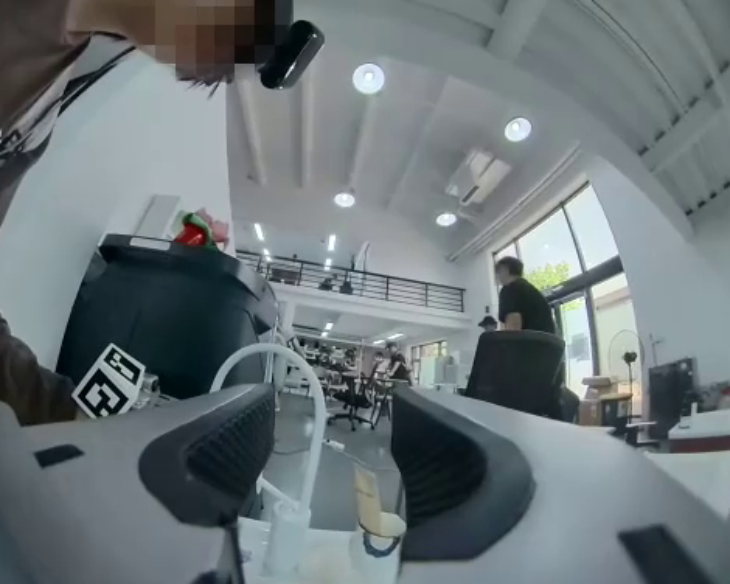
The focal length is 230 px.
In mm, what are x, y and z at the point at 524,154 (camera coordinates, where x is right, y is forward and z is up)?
(3853, 4529, 3079)

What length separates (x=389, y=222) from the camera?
306.54 inches

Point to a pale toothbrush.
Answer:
[367,493]

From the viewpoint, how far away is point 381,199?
7312 mm

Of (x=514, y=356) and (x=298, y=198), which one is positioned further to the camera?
(x=298, y=198)

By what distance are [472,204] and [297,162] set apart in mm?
5374

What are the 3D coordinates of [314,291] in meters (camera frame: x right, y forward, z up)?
(-1.496, 6.836, 0.012)

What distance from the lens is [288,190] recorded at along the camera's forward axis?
23.092ft

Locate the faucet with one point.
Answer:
(316,438)

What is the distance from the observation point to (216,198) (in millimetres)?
2724

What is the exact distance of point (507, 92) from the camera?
1.075 m

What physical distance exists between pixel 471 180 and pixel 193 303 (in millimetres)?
5938

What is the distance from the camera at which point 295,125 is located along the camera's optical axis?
5.061 m

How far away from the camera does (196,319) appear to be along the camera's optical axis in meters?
0.456

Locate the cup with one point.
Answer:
(382, 533)

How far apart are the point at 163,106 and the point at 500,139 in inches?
238.37

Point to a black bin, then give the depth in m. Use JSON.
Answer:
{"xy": [162, 312], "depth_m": 0.425}

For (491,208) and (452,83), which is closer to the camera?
(452,83)

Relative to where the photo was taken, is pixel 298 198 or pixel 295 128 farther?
pixel 298 198

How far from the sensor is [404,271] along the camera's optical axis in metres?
7.628

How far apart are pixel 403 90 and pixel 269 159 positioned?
4.353m
